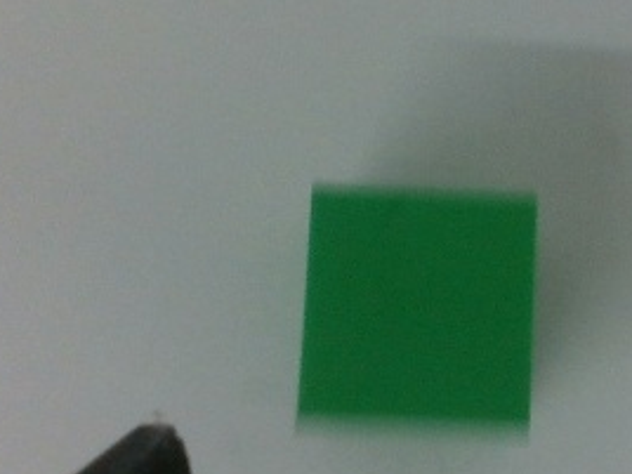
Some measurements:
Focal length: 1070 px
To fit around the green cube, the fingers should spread 5 cm.
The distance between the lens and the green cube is 23 cm.
